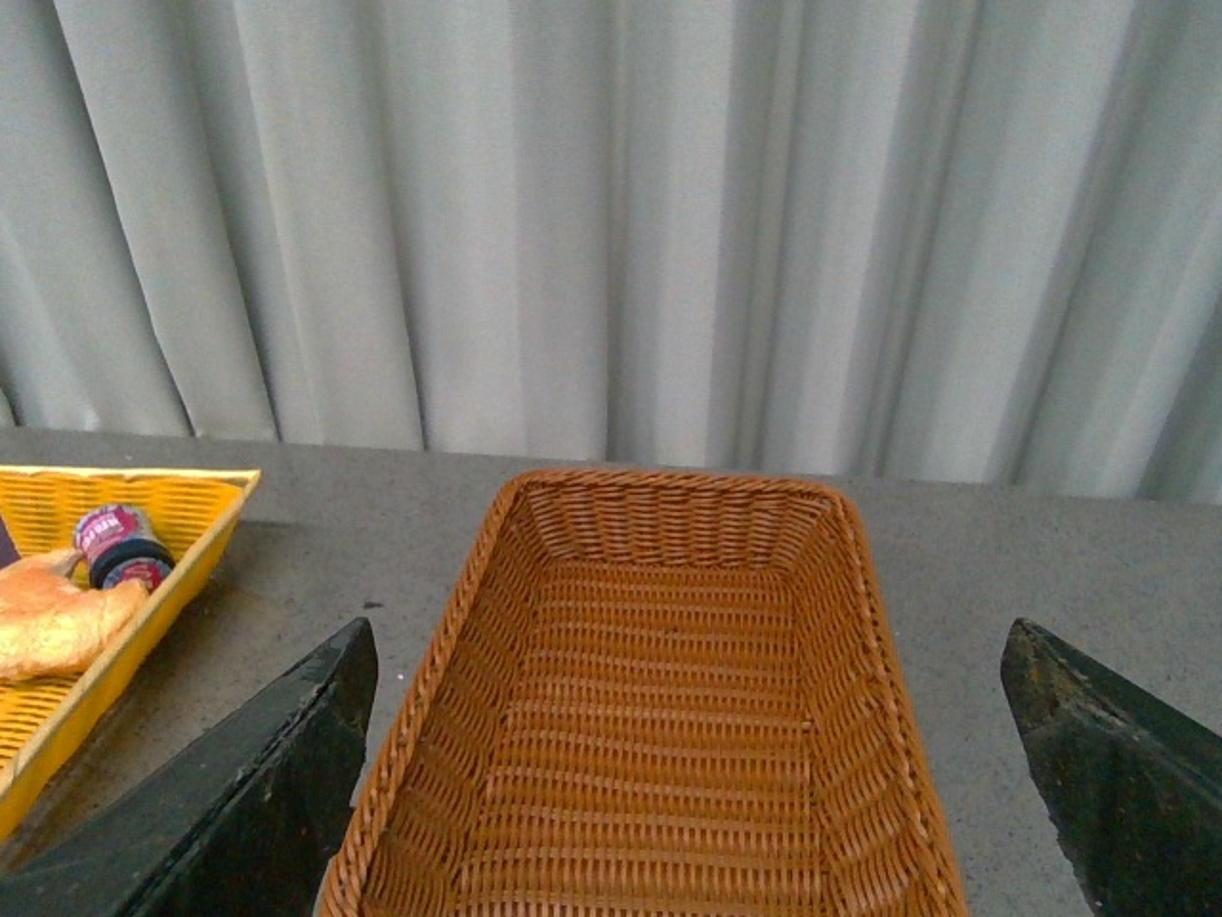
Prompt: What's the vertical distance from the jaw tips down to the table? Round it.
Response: ~28 cm.

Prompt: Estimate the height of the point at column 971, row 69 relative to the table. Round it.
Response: ~32 cm.

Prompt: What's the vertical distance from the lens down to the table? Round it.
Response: ~35 cm.

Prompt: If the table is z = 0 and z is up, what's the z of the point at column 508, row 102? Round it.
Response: ~30 cm.

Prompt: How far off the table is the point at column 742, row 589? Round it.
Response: ~2 cm.

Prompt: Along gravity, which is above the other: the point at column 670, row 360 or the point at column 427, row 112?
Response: The point at column 427, row 112.

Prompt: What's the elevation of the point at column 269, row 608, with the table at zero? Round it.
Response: ~0 cm.

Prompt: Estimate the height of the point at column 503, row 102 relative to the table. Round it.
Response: ~30 cm.

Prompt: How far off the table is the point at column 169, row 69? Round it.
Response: ~32 cm.

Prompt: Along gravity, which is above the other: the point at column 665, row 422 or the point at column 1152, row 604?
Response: The point at column 665, row 422.

